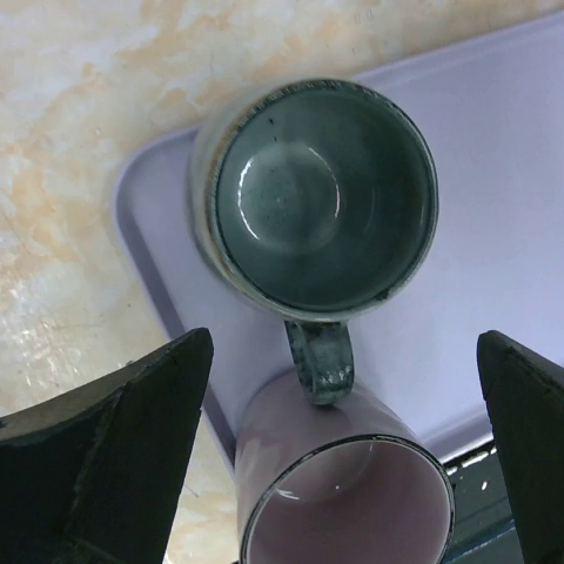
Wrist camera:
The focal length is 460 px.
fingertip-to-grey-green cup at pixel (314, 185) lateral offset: 0.6 inches left.
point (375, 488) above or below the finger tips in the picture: Below.
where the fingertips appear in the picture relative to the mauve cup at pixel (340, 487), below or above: Above.
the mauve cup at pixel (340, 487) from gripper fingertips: 5.5 inches.
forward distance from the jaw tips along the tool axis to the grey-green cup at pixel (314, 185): 4.0 inches.
